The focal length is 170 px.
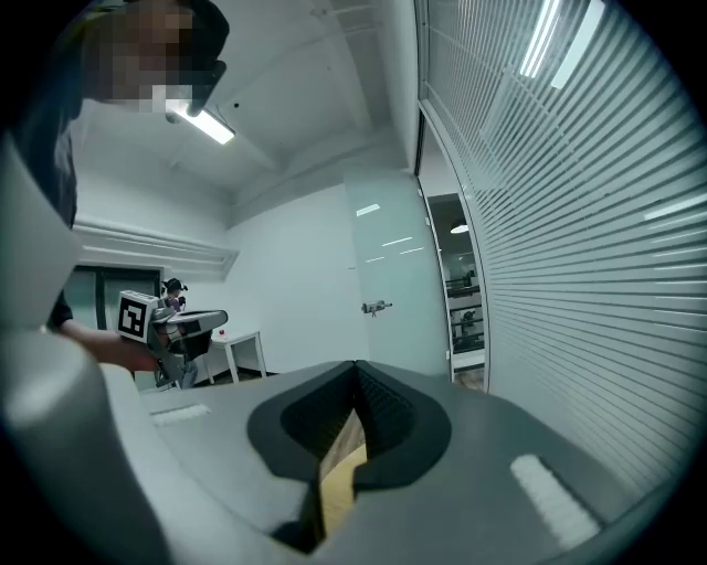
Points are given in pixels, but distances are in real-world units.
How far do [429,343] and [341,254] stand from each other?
4.339 feet

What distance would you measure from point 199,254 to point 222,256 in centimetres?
41.6

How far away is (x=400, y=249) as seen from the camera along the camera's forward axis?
1405 mm

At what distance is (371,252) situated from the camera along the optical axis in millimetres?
1291

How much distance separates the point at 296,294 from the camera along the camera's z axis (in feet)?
6.77

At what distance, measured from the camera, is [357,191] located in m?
1.32

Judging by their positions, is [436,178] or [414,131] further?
[436,178]

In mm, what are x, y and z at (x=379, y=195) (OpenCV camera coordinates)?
(223, -755, 1398)

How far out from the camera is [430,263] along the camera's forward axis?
1.53 metres

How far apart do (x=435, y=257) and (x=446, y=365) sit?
1.13m

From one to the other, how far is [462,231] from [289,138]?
275.7cm

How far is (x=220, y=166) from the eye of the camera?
1914 mm

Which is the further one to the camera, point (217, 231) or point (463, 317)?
point (217, 231)

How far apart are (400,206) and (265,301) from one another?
209.9 centimetres

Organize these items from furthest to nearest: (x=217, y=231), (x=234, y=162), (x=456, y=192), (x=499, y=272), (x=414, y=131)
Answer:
1. (x=217, y=231)
2. (x=234, y=162)
3. (x=456, y=192)
4. (x=414, y=131)
5. (x=499, y=272)

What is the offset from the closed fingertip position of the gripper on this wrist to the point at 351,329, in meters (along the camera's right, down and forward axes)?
(-0.024, 0.514, 1.751)

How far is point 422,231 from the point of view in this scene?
1.54m

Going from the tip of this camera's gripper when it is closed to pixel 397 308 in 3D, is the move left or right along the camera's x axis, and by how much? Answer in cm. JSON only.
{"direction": "right", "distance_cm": 35.1}

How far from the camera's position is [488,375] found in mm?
661

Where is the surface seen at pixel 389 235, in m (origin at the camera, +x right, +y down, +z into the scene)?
(0.296, -0.377, 1.379)

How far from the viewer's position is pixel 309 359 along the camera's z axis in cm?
198.5

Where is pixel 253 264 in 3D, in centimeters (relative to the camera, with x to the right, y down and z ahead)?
(-152.5, -23.5, 229.0)

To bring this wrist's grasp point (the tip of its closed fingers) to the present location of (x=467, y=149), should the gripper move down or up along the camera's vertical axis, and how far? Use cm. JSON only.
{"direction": "up", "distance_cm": 66.1}

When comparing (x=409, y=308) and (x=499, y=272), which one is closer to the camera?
(x=499, y=272)

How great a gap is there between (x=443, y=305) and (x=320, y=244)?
154.0 cm

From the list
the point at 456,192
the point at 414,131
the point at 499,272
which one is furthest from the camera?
the point at 456,192

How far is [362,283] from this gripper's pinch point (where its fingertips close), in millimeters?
1124
